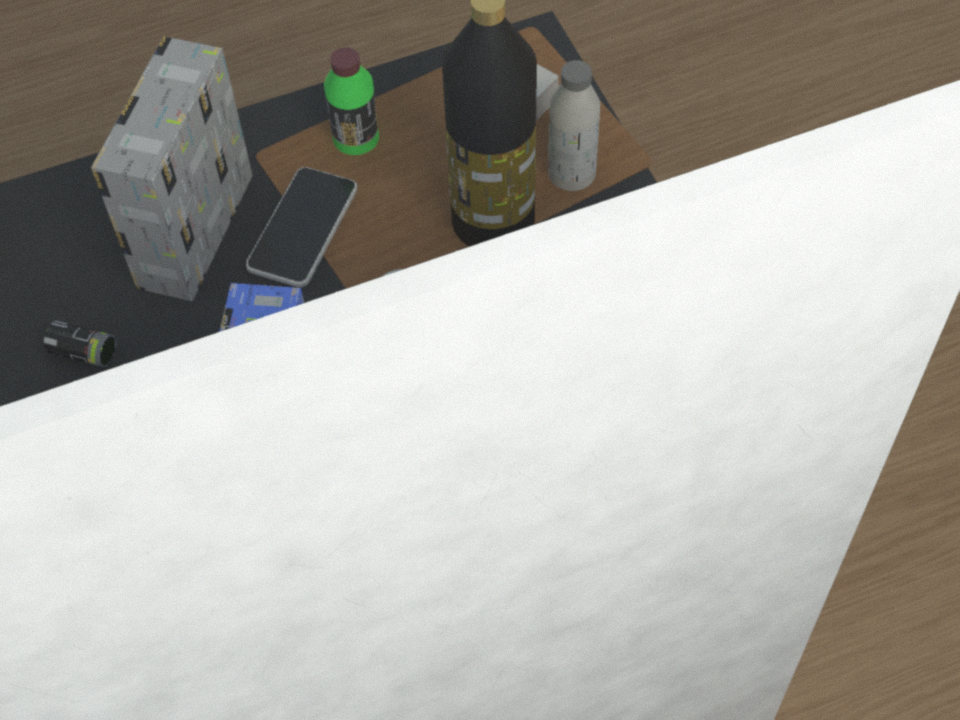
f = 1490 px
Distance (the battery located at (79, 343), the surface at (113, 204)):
0.15 meters
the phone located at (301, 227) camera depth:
1.56 meters
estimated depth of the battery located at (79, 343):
1.46 meters
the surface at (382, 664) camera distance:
1.24 meters
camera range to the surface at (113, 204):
1.41 meters
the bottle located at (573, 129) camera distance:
1.50 meters
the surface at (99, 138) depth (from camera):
2.80 meters
